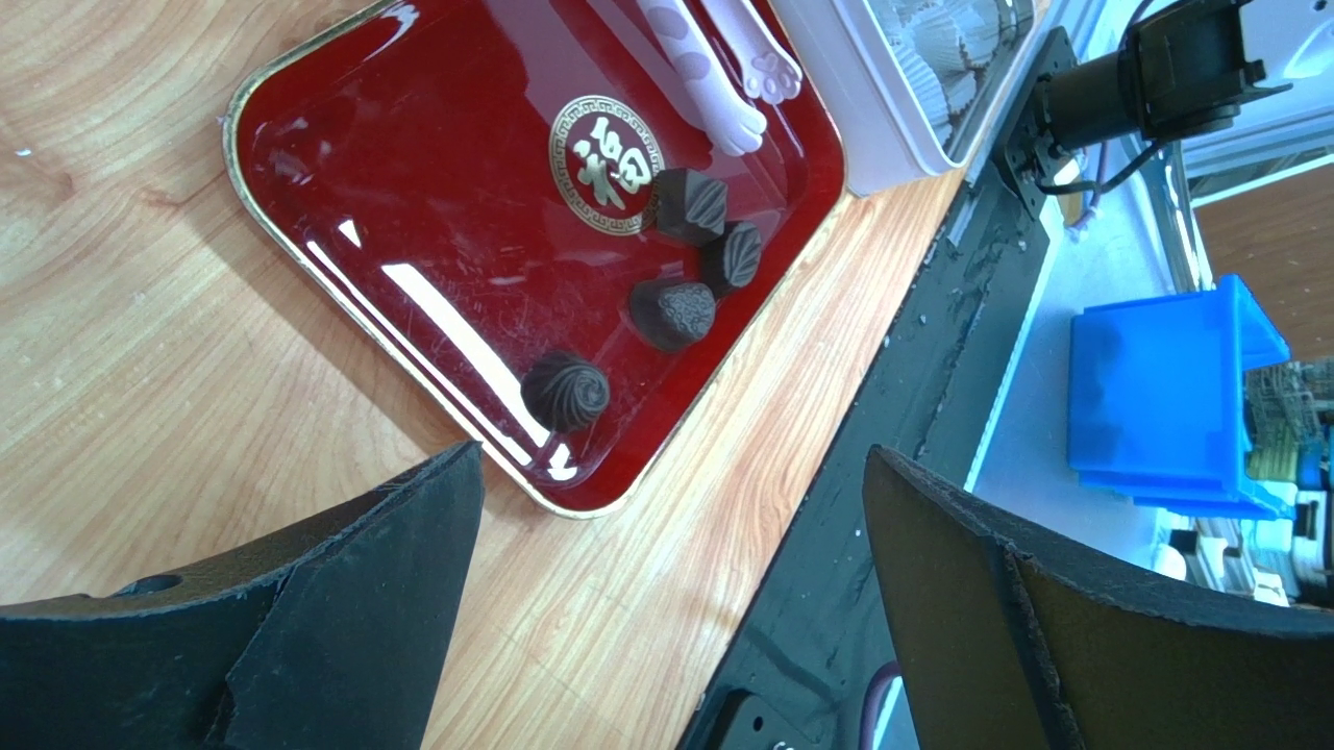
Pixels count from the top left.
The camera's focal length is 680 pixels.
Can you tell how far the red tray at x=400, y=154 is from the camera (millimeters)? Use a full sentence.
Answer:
The range from the camera to the red tray at x=400, y=154 is 214 mm.
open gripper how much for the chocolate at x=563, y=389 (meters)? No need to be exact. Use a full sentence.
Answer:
The width of the chocolate at x=563, y=389 is 0.03 m.
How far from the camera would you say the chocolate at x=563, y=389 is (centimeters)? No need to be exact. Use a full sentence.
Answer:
The distance between the lens and the chocolate at x=563, y=389 is 23 cm.
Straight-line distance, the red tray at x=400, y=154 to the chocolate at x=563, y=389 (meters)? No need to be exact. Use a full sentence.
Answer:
Between the red tray at x=400, y=154 and the chocolate at x=563, y=389, the distance is 0.09 m.
